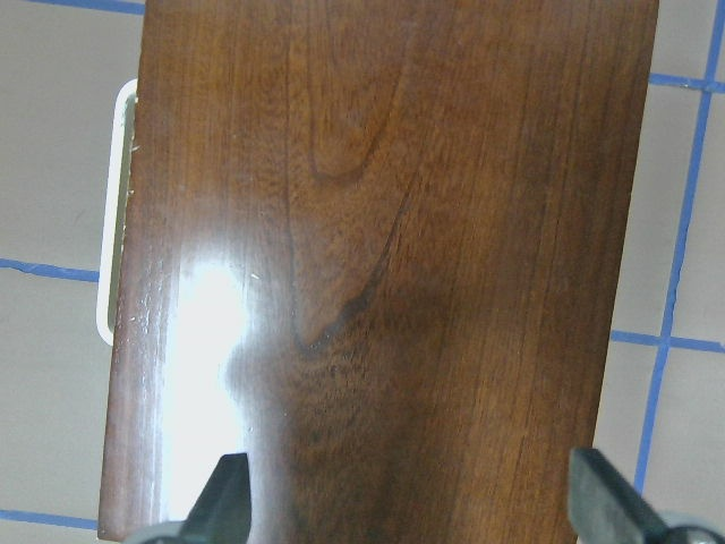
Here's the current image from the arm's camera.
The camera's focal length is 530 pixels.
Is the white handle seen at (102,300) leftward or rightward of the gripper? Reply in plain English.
To grasp the white handle seen at (102,300), the jaws have to slide left.
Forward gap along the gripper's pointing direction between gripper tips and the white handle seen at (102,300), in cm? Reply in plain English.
The fingertips would draw even with the white handle seen at (102,300) after a forward move of 19.2 cm.
